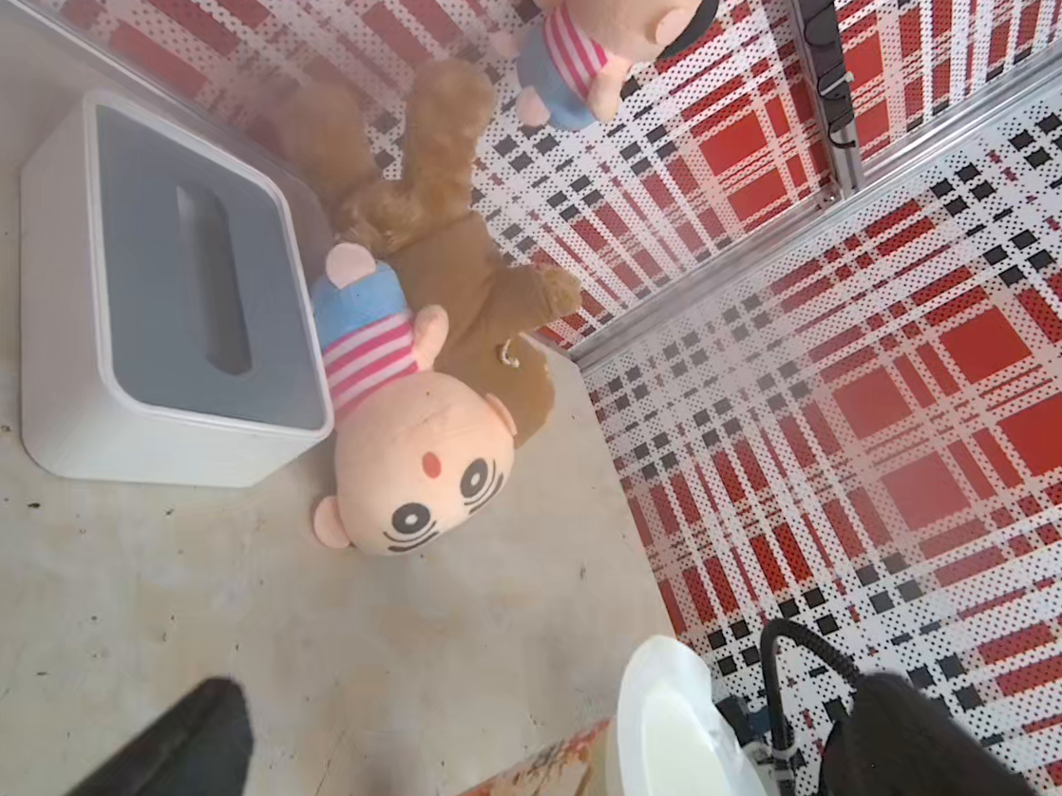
Can you estimate how far the white box at (173, 386) is from the brown plush at (414, 219)? 203 mm
Quick one: depth of the white box? 285 mm
How long does the white box measure from end to end? 190 mm
